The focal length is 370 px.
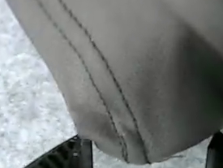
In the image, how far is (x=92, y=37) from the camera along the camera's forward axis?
0.105 meters

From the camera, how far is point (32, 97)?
4.83 inches

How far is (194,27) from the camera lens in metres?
0.101

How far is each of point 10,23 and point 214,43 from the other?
0.060 m

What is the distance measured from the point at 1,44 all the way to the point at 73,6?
0.090 feet

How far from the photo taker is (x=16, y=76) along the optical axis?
11.9 centimetres

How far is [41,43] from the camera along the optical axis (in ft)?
0.358

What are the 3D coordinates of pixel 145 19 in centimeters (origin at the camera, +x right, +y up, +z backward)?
(0.9, 1.8, -10.2)

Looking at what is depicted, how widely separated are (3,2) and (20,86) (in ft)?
0.092

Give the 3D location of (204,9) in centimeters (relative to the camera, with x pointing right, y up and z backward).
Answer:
(2.5, 2.0, -9.8)

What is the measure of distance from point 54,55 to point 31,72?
0.013 m

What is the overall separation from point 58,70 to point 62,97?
14 millimetres

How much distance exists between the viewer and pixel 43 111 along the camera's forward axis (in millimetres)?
125

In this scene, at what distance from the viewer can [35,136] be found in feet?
0.430

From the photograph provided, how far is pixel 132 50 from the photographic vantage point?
10.6cm

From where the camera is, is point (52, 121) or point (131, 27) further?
point (52, 121)

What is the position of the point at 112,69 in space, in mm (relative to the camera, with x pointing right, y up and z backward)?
(0, 4, -109)

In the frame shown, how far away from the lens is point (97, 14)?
10.2cm
